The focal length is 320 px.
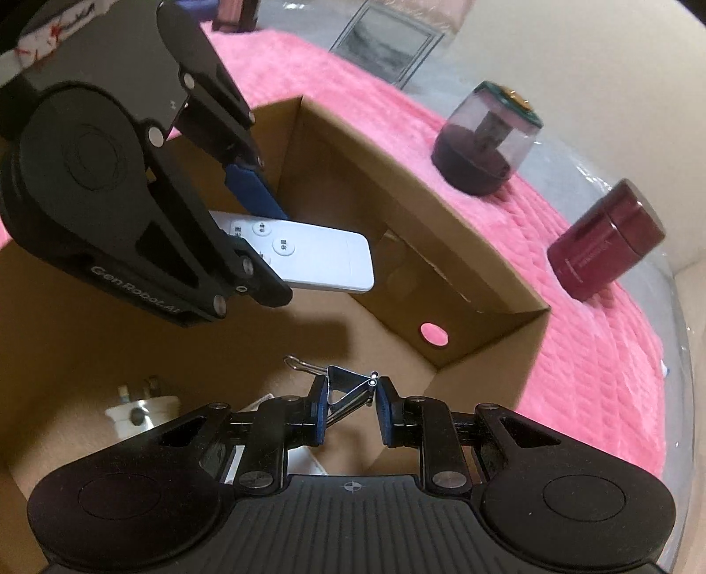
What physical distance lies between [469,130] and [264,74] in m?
0.335

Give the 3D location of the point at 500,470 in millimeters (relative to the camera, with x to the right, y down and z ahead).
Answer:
(33, 36, 62)

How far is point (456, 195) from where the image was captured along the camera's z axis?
0.425m

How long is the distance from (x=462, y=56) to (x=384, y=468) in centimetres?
127.6

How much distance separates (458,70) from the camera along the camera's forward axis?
0.870m

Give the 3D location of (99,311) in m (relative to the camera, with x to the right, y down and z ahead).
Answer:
(-0.169, 0.004, 0.175)

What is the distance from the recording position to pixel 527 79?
81.8cm

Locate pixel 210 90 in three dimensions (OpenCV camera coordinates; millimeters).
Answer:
(-65, -99, 119)

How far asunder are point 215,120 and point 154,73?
0.042 metres

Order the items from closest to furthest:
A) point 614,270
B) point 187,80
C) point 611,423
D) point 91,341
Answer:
point 187,80 < point 91,341 < point 611,423 < point 614,270

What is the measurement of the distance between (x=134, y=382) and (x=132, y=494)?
188mm

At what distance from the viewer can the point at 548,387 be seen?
1.046 feet

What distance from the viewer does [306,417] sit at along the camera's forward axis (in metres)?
0.104

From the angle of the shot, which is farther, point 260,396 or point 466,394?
point 260,396

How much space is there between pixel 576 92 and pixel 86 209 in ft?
4.150

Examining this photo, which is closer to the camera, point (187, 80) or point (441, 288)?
point (187, 80)

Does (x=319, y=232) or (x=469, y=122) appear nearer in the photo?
(x=319, y=232)

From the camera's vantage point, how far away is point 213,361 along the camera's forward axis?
0.730ft

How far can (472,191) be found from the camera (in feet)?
1.436

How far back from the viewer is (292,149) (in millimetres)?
222

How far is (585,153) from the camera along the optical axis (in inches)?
33.39

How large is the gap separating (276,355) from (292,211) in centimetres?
12.0

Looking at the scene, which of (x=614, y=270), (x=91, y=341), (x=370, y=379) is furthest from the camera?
(x=614, y=270)
